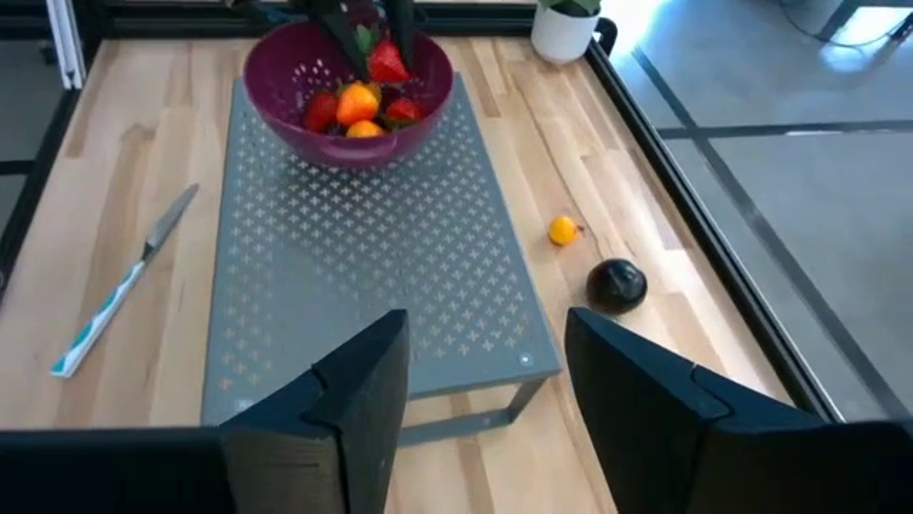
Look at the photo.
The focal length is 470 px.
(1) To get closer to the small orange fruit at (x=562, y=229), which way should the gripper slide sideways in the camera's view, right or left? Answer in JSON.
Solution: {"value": "right"}
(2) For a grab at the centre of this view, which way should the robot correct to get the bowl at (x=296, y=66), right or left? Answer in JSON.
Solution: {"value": "left"}
